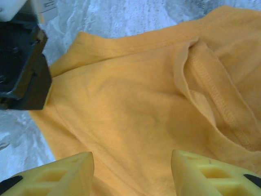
**Question:** How much approach distance remains between the fingertips and the stitched hem at (212,87)? Tell me briefly.
**Answer:** About 7.9 cm.

**Question:** Relative to the gripper's current aim, how far over and up or down is the stitched hem at (212,87)? Tell me briefly.
**Answer:** Adjust 8.1 cm right and 1.3 cm up.

